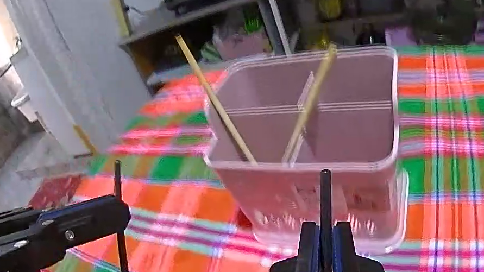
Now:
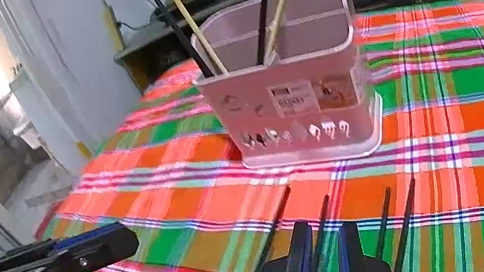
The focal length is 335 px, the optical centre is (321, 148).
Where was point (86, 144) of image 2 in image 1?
[82, 129]
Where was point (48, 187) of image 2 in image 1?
[42, 161]
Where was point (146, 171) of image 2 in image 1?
[146, 215]
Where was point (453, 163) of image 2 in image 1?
out of view
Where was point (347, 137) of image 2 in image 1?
[371, 234]
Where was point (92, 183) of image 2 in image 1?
hidden
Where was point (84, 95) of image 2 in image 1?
[85, 81]
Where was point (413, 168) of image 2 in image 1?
out of view
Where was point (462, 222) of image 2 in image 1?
out of view
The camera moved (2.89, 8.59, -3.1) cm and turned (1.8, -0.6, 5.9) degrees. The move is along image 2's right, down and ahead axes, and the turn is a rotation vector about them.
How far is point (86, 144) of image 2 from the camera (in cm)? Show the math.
Match in image 1: (82, 129)
Lens distortion: too large to triangulate
Depth ~ 130.5 cm
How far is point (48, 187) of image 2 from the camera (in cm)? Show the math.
Match in image 1: (42, 161)
Lens distortion: too large to triangulate
Depth ~ 210.6 cm
